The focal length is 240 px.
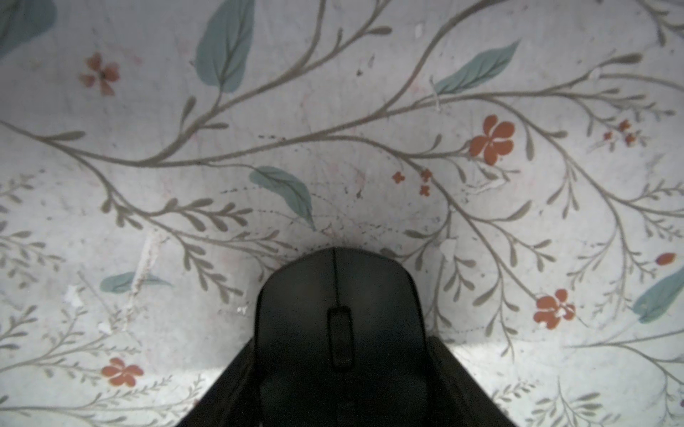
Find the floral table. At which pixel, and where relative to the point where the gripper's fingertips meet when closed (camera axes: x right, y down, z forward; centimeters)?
[369,110], offset (0.9, -8.1, -1.8)

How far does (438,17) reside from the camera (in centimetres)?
7.2

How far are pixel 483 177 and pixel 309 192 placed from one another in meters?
0.062

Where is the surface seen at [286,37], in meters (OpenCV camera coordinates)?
(-0.016, -0.049, 0.071)

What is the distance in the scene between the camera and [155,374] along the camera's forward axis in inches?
3.80

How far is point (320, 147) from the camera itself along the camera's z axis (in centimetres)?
7.9

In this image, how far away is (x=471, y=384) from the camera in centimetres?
6.9

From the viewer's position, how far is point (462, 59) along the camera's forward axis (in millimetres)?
76

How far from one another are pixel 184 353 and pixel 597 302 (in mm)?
173

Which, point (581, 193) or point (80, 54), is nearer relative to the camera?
point (80, 54)

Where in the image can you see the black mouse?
(338, 295)

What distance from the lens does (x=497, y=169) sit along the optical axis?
8.5 centimetres

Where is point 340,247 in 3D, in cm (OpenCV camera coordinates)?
(0.0, 1.2, 8.8)

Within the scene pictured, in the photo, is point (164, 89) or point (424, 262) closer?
point (164, 89)

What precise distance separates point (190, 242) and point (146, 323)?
3.7 centimetres

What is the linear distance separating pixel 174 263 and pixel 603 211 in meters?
0.162

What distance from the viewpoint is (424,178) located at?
0.084 meters

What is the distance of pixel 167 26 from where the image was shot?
0.068 meters
